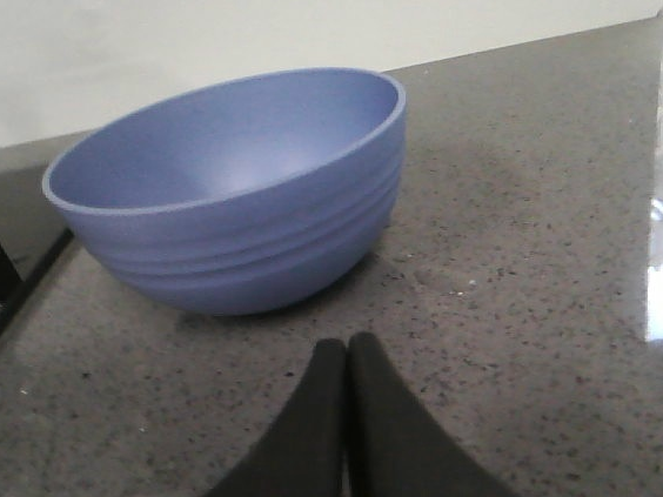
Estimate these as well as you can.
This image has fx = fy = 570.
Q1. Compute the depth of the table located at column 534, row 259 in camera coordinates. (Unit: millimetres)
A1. The camera is 240 mm from the table located at column 534, row 259.

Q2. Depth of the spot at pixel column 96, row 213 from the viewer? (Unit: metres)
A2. The depth is 0.190 m.

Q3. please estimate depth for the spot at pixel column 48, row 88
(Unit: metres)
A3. Looks like 0.550 m.

